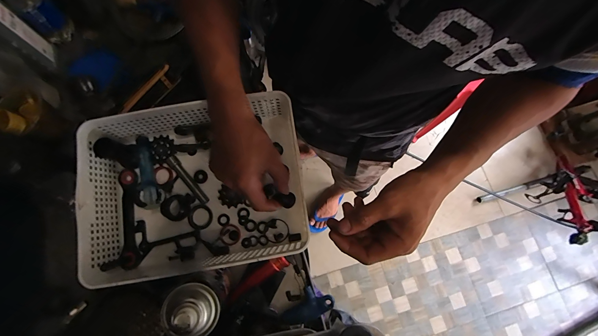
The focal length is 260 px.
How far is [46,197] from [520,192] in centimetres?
182.5

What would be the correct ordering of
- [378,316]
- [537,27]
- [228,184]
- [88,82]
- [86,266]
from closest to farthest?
1. [537,27]
2. [228,184]
3. [86,266]
4. [88,82]
5. [378,316]

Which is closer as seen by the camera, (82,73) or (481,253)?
(82,73)

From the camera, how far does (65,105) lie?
0.515 metres

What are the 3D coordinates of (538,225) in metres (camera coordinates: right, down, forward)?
(1.233, 0.298, 1.357)

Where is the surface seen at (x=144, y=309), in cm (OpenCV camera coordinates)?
(-19.9, 18.3, 34.0)

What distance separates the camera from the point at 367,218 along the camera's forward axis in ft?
0.922

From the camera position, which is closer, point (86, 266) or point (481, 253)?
point (86, 266)

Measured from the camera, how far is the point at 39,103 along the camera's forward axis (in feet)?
1.389

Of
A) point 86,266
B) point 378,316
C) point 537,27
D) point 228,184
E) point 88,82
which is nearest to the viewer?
point 537,27

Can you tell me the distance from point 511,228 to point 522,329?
466 mm

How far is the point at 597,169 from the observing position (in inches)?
53.67

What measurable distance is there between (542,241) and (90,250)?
1.837 meters

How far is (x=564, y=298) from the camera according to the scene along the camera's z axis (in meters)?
1.282

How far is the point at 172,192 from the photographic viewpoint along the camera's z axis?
45.5 centimetres

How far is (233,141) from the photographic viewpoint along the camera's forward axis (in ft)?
1.092

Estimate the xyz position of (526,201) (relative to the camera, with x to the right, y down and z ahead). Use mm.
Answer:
(1174, 171, 1359)

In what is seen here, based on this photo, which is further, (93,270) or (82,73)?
(82,73)

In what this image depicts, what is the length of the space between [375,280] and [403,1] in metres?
1.272

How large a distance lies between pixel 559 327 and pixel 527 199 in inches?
24.24

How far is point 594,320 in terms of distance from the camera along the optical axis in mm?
1250

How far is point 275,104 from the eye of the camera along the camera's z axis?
43.7cm
